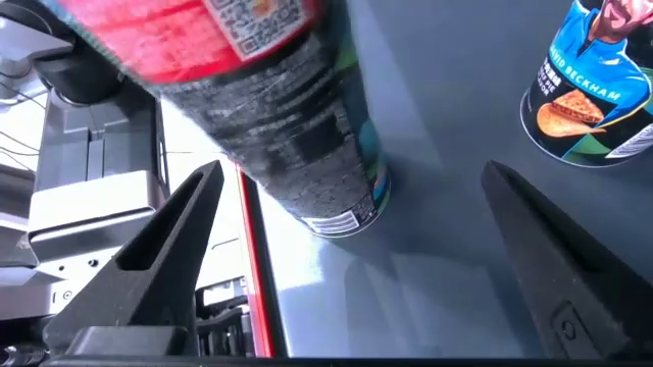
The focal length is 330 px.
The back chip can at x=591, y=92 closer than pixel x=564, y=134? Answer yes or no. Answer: Yes.
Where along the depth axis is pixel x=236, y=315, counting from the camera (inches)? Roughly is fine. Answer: 36 in.
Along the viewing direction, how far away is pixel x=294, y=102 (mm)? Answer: 93 mm.
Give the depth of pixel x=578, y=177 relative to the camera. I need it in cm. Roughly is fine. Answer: 18 cm.
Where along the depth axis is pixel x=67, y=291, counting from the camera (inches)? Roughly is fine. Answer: 14 in.
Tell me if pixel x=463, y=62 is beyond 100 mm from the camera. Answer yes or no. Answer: Yes.
